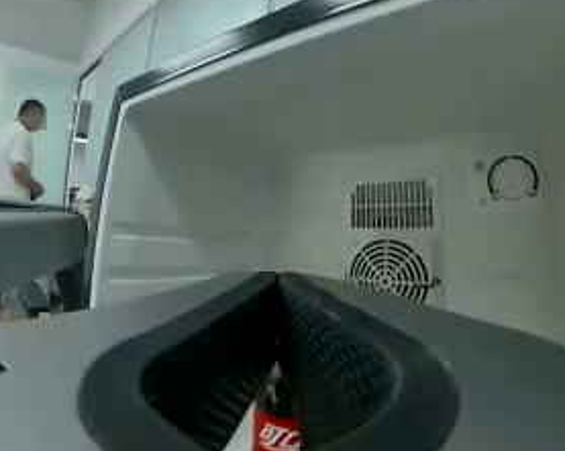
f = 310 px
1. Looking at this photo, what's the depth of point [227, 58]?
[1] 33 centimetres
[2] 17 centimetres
[2] 17 centimetres
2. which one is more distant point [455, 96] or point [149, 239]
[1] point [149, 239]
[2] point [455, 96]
[1] point [149, 239]
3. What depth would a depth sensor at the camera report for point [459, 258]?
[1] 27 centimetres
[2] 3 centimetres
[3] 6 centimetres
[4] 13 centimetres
[1] 27 centimetres
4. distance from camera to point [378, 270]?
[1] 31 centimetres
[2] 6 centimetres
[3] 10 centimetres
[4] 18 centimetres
[1] 31 centimetres
